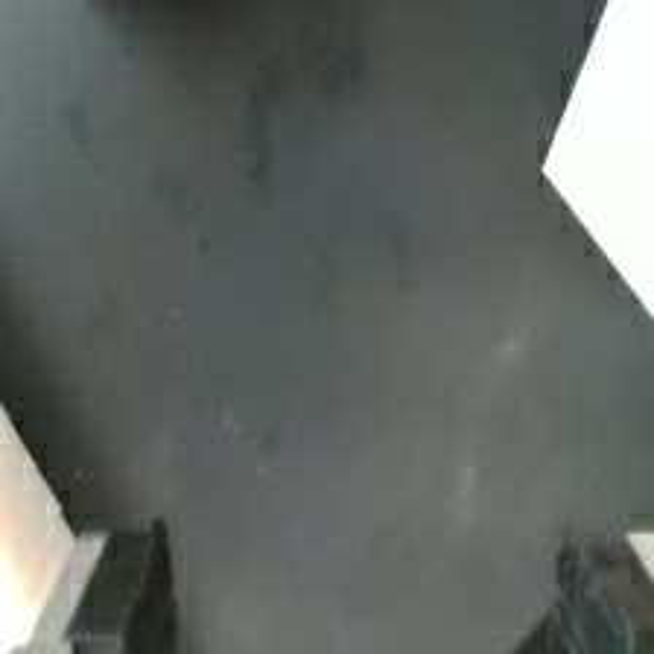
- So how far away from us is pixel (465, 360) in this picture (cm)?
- That's 17.0 cm.
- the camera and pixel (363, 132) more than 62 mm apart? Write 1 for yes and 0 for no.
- 1
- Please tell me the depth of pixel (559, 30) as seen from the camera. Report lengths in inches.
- The camera is 6.2 in from pixel (559, 30).
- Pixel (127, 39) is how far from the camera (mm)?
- Maybe 139 mm.
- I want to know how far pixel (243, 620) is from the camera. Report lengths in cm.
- It's 17.3 cm away.
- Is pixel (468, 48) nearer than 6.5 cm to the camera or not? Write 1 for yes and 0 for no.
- 0
